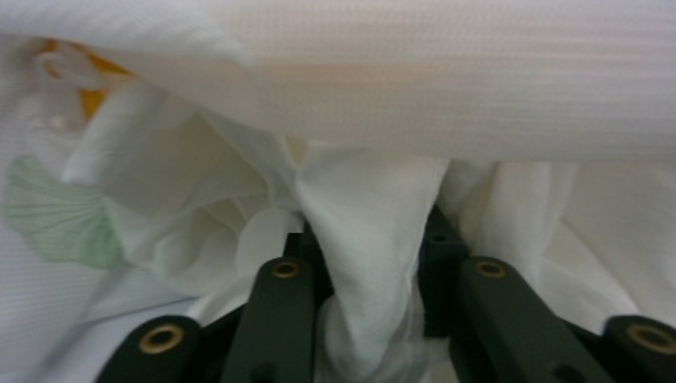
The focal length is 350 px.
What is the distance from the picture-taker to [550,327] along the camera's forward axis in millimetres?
60

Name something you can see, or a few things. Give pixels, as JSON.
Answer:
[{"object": "cloth", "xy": [367, 198]}]

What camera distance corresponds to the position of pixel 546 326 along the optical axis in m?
0.061
